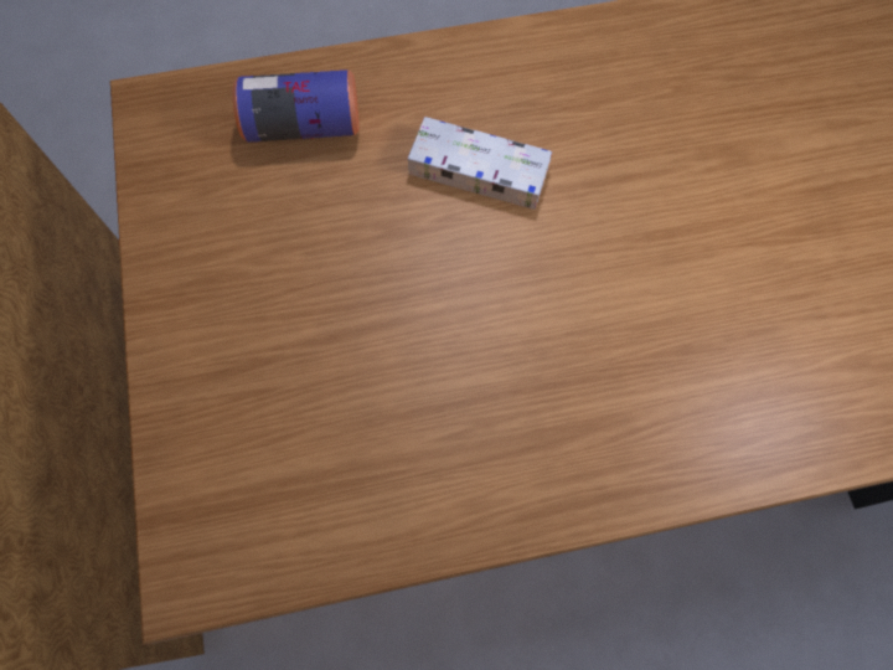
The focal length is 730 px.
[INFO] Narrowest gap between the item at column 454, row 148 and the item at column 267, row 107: 6 centimetres
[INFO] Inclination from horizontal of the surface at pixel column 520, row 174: 0 deg
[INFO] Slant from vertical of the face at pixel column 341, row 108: 43 deg
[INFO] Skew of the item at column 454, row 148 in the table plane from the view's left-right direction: 18 deg
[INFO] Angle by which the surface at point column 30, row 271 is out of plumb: 0 deg
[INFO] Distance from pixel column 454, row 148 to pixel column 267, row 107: 19 centimetres
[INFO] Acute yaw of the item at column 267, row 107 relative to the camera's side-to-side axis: 5 deg
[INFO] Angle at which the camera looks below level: 69 deg
